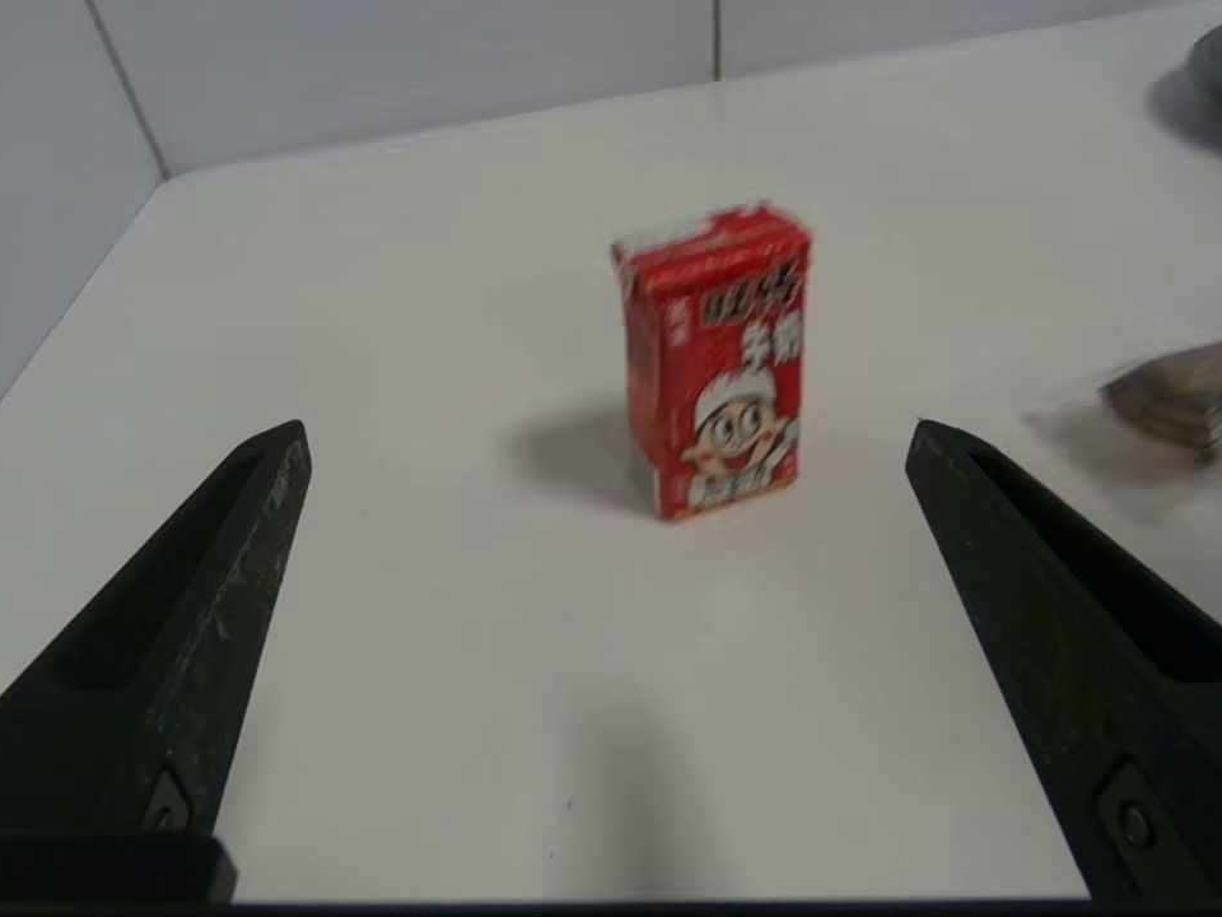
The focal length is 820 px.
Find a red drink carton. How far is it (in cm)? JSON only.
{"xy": [709, 271], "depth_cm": 21.1}
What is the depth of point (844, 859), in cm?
18.0
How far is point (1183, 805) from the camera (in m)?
0.07
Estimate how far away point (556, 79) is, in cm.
56.8
